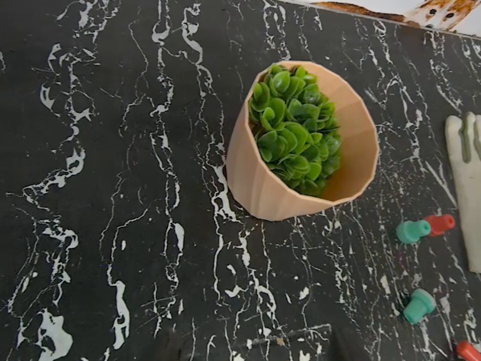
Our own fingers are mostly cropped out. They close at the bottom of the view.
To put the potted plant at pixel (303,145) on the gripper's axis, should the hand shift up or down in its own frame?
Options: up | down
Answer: down
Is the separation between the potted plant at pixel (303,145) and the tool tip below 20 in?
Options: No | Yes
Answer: Yes
